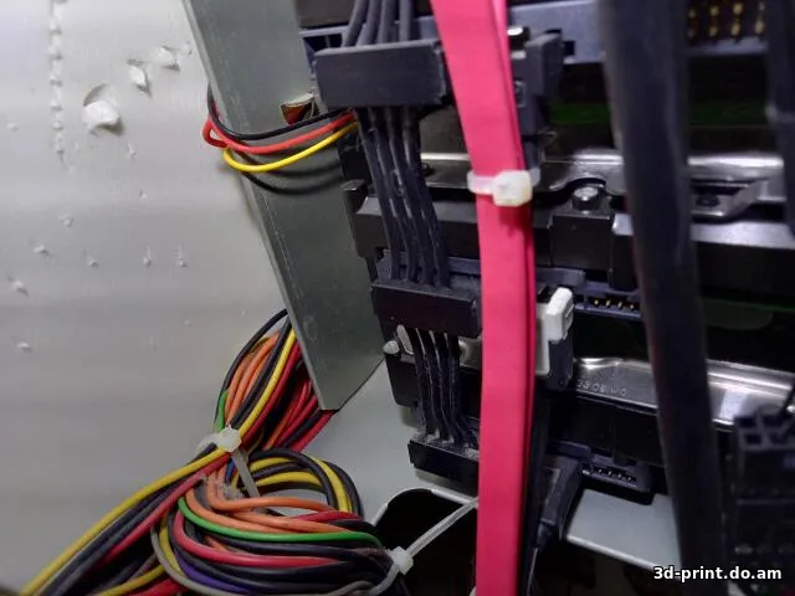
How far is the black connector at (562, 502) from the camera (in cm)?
14.2
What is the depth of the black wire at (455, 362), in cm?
14.3
